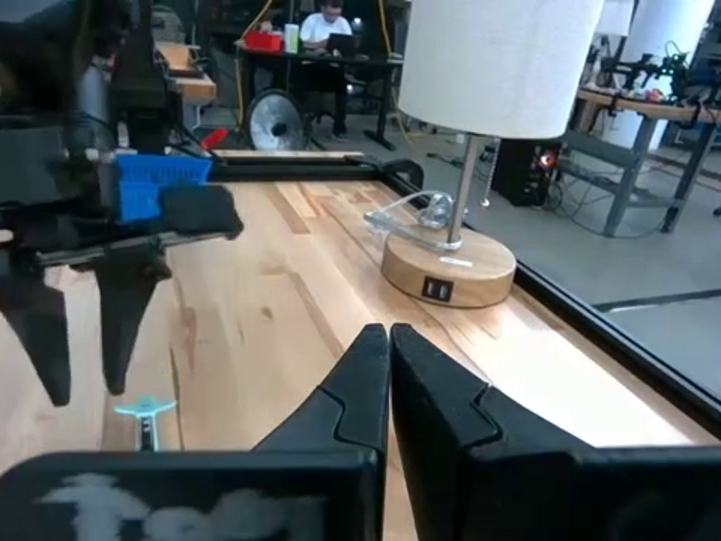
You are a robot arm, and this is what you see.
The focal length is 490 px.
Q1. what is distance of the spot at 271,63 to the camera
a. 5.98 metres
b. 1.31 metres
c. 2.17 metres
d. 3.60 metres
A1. d

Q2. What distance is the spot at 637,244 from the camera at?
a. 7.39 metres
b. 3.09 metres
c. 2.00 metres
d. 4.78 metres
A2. b

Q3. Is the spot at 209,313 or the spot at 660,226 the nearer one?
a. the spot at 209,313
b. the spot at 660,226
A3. a

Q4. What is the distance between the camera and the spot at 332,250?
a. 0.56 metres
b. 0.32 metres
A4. a

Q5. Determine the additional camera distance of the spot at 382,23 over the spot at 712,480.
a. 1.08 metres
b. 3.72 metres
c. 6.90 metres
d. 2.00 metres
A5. b

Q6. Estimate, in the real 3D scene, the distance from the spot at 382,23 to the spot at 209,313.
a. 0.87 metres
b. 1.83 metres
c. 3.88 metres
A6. c

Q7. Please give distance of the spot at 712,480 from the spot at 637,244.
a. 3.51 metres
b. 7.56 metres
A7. a

